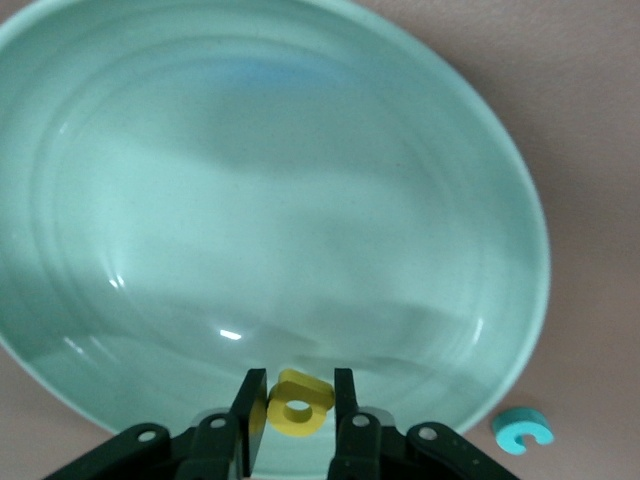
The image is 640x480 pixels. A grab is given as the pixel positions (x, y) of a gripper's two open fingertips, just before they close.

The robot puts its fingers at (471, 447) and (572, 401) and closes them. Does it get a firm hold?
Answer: Yes

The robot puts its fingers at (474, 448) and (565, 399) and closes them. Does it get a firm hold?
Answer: Yes

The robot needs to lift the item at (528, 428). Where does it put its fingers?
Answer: [[470, 437], [570, 413]]

